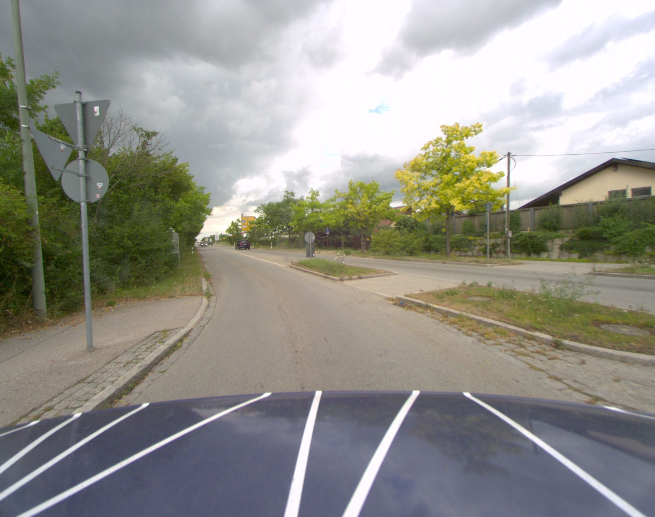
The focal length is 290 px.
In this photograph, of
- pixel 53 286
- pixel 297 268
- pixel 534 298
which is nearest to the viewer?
pixel 53 286

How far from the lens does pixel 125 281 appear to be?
331 inches

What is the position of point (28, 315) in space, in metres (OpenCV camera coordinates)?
(-5.46, 1.03, 5.14)

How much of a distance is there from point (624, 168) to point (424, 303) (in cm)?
3442

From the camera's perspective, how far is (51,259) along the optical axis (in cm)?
559

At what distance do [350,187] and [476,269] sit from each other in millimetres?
13766

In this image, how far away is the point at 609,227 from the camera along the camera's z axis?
1448cm

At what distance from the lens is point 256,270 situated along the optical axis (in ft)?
49.2

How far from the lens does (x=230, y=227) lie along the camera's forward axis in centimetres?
7797

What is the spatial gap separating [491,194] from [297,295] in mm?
11038

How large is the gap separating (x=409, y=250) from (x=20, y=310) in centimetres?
1690

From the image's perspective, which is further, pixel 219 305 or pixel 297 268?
pixel 297 268

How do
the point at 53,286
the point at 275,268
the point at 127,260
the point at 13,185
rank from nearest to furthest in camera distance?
the point at 13,185 → the point at 53,286 → the point at 127,260 → the point at 275,268

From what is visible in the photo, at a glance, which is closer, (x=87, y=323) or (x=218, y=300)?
(x=87, y=323)

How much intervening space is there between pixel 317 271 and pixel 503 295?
7519 millimetres

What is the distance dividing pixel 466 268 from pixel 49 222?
1376 cm

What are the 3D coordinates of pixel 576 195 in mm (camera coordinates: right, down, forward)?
(25804, -6605, 30486)

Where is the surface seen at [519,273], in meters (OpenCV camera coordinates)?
(6.96, 0.54, 10.74)

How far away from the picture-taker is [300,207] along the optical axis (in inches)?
1301

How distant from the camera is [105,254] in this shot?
327 inches

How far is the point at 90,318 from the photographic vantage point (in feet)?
20.4

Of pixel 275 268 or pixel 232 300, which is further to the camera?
pixel 275 268

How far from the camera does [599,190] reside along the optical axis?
29.0m
